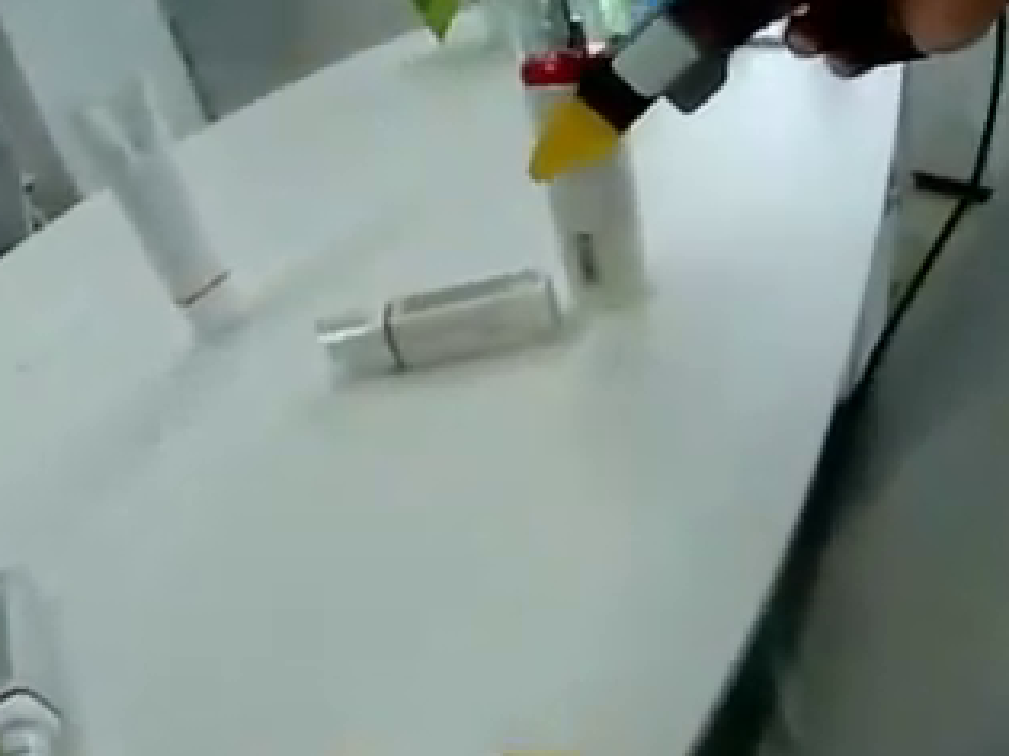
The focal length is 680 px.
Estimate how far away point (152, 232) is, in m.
0.371
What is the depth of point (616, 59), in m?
0.215
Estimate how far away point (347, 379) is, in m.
0.345
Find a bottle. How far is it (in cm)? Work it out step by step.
Position in the image: (501, 312)
Opposite edges: (327, 351), (555, 302)
Size in the image = √((555 - 327)² + (351 - 302)²) = 233 px
Physical size ≈ 11.5 cm
Depth = focal length · physical size / size in the image = 680 · 11.5 / 233 = 33.6 cm
